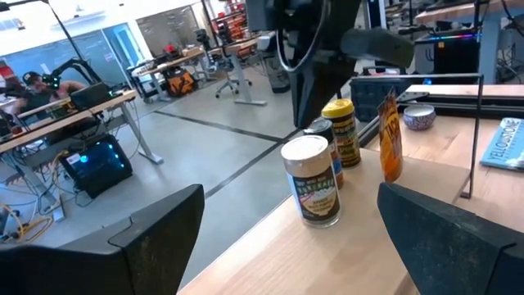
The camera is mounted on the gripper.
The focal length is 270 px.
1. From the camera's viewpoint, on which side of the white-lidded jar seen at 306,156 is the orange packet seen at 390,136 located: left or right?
right
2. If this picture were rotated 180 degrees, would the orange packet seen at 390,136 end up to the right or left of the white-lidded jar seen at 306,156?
left
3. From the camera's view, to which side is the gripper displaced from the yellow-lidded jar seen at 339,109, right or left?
left
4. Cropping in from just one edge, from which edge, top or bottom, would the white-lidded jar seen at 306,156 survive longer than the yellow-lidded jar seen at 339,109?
top
